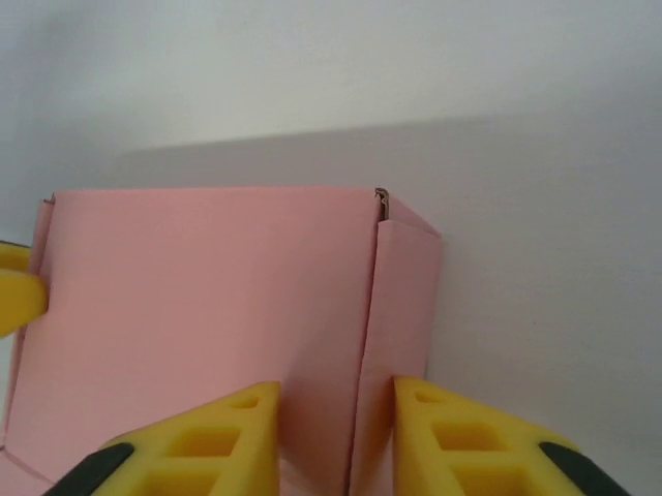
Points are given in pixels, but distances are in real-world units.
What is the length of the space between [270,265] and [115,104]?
0.582 ft

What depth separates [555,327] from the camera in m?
0.10

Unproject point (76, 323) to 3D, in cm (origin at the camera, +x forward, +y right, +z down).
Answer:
(13.7, -8.8, 2.6)

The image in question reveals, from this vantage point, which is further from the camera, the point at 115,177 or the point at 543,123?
the point at 115,177

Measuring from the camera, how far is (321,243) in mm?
88

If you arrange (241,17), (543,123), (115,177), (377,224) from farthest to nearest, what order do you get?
(115,177) > (241,17) > (543,123) > (377,224)

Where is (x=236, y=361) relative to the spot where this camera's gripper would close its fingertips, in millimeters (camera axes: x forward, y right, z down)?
(3, -24, -8)

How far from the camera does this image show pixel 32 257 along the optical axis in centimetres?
15.3

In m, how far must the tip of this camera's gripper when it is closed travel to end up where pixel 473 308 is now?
0.05

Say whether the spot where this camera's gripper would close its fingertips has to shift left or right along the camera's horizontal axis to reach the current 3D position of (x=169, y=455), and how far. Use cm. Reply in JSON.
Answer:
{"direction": "left", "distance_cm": 2.7}

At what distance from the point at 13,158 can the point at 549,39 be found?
319 millimetres

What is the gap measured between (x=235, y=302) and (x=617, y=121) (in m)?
0.10

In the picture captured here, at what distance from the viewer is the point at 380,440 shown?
86mm

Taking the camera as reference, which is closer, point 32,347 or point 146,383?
point 146,383

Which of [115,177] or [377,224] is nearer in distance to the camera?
[377,224]

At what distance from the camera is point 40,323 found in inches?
5.85

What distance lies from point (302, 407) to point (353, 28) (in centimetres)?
12.7

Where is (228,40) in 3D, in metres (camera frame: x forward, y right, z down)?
(0.176, -0.046, -0.091)

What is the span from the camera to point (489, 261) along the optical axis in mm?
111

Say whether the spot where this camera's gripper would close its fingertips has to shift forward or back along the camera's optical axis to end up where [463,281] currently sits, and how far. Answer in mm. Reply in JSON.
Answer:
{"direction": "forward", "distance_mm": 21}

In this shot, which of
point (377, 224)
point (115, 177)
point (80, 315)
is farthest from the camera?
point (115, 177)

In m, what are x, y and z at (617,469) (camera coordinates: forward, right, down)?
(0.092, 0.065, 0.051)

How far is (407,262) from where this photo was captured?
9.3cm

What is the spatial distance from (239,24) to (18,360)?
0.534 feet

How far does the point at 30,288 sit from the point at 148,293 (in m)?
0.05

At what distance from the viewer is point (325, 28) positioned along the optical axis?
14.9cm

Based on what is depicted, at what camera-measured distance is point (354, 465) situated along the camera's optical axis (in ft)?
0.26
